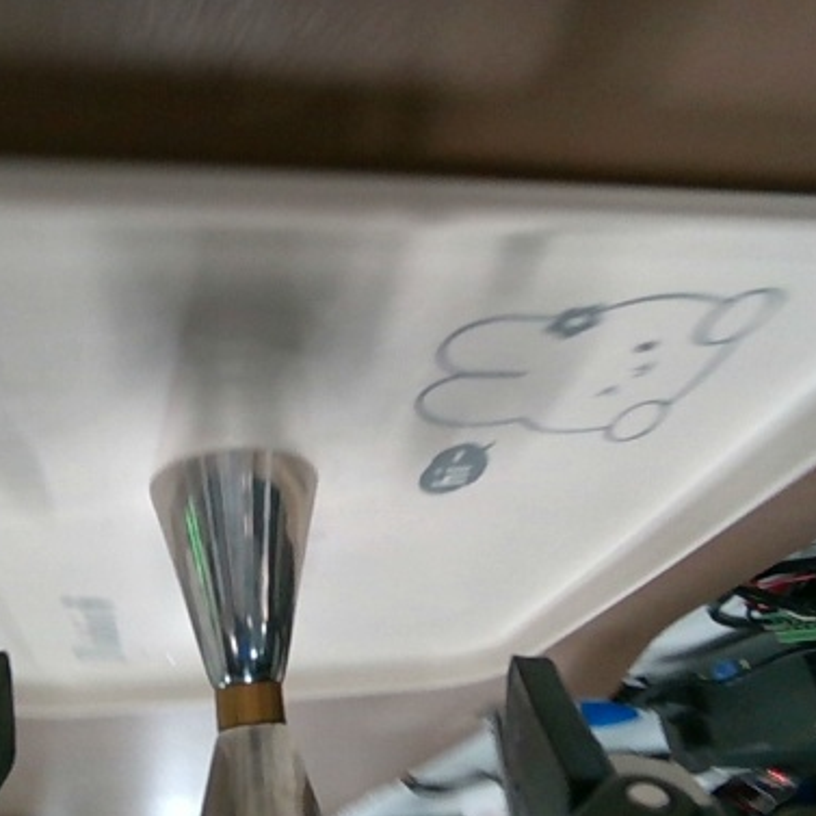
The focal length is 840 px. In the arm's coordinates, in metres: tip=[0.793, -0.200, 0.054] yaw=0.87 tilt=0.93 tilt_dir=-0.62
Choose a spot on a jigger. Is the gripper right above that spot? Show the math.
Jigger: pixel (230, 507)
Spot straight below the gripper: (259, 705)
Error right in the picture ≈ -0.003 m
Error up in the picture ≈ -0.005 m (as if seen from straight overhead; perspective puts the point's pixel above the landing spot)
Picture right, in the arm's axes = (cos(yaw), sin(yaw)) = (cos(0.87), sin(0.87)) = (0.645, 0.764)
Picture up, in the arm's axes = (-sin(yaw), cos(yaw)) = (-0.764, 0.645)
Move = error right × picture right + error up × picture up = -0.003 × (0.645, 0.764) + (-0.005) × (-0.764, 0.645) = (0.002, -0.006) m
Goal = tip + move = (0.793, -0.200) + (0.002, -0.006) = (0.795, -0.206) m
Distance to move = √(0.002² + (-0.006)²) = 0.006 m
Lined up (within 0.02 m)? 0.006 < 0.02, so yes
